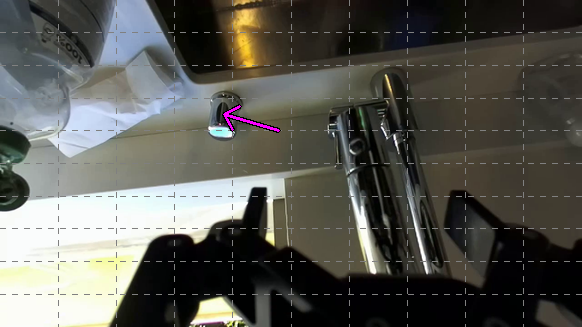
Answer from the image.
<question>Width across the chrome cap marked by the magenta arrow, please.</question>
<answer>40 mm wide.</answer>
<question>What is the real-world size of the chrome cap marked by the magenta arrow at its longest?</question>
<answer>Maybe 73 mm.</answer>
